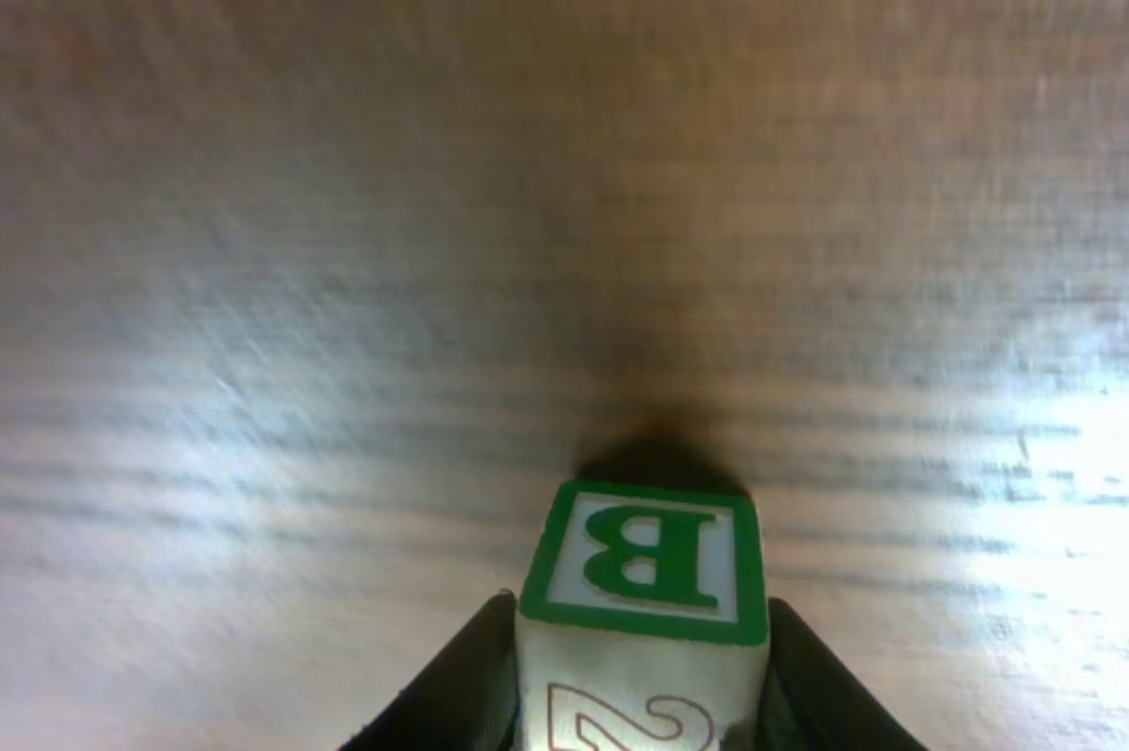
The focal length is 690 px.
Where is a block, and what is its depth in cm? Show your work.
Position in the image: (644, 603)
Edge pixels: (516, 622), (767, 622)
Size in the image = 767 - 516 = 251 px
True size ≈ 2.9 cm
Depth = focal length * true size / size in the image = 690 * 2.9 / 251 = 8.0 cm
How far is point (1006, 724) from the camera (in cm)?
11.8
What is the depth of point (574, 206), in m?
0.085
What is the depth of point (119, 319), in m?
0.104
